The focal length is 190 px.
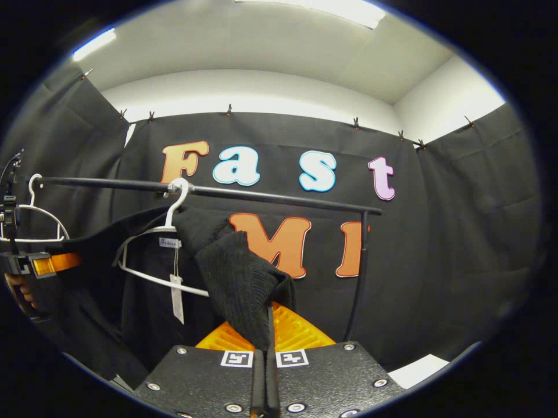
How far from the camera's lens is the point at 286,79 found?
83.23 inches

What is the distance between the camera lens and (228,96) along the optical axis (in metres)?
1.755

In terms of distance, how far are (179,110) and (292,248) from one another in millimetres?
1379

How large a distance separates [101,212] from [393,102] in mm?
4539

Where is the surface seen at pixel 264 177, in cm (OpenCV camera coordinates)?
(-7.6, -18.5, 96.1)

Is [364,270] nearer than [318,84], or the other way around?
[364,270]

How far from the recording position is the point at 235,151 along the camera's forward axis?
0.998 m

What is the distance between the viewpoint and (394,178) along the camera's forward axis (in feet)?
3.521

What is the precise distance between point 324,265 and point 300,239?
0.192m

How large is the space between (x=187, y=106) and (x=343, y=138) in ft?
3.921

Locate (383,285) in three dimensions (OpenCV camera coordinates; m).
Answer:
(0.620, 0.491, 0.860)

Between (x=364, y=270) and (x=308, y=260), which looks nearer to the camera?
(x=364, y=270)

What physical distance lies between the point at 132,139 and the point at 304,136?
1164 millimetres

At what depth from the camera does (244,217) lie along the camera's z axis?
2.797ft

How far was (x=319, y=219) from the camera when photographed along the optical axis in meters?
0.904

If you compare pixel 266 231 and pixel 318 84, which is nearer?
pixel 266 231

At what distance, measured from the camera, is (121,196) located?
78.6 centimetres

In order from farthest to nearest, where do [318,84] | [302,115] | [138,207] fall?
[318,84] > [302,115] > [138,207]

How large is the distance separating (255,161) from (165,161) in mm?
538

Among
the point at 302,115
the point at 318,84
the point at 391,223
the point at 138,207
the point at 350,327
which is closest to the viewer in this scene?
the point at 350,327

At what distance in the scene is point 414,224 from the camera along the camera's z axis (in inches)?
38.88

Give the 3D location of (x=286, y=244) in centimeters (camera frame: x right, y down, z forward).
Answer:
(3.8, 18.7, 84.3)

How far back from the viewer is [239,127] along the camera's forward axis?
3.485 ft
